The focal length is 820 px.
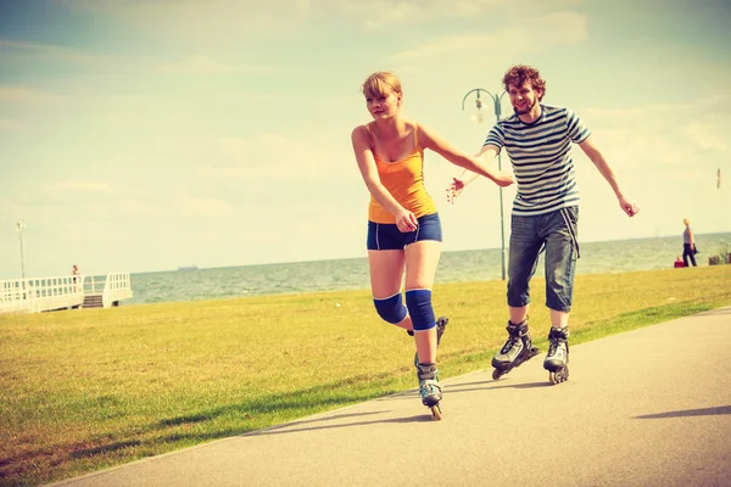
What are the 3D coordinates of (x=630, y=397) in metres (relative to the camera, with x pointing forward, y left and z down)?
(5.28, -1.71, 0.99)

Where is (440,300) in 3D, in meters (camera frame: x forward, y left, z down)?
(20.73, -1.90, 1.44)

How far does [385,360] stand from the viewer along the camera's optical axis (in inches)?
371

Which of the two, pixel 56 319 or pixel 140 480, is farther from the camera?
pixel 56 319

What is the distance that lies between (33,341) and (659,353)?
1266 cm

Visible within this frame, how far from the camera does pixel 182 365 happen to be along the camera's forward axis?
10.4 meters

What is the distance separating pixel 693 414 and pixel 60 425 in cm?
473

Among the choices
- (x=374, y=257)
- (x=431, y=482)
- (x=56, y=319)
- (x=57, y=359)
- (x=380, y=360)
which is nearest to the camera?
(x=431, y=482)

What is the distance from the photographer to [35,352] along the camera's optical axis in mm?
13594

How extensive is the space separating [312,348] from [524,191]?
18.4ft

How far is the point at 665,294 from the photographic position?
56.8 ft

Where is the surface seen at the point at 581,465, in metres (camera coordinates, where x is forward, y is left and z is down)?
(3.79, -1.00, 1.03)

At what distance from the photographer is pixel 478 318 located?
48.1 feet

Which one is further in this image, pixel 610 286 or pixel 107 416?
pixel 610 286

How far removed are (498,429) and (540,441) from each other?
0.39 meters

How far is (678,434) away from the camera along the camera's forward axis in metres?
4.25

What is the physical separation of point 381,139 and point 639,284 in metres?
18.3

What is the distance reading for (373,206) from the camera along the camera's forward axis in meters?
5.59

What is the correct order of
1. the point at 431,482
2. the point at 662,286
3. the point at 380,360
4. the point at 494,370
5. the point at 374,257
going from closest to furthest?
1. the point at 431,482
2. the point at 374,257
3. the point at 494,370
4. the point at 380,360
5. the point at 662,286

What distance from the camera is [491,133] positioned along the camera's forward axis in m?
6.52

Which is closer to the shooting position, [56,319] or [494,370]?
[494,370]

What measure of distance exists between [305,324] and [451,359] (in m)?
7.31

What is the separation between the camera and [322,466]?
4133 mm
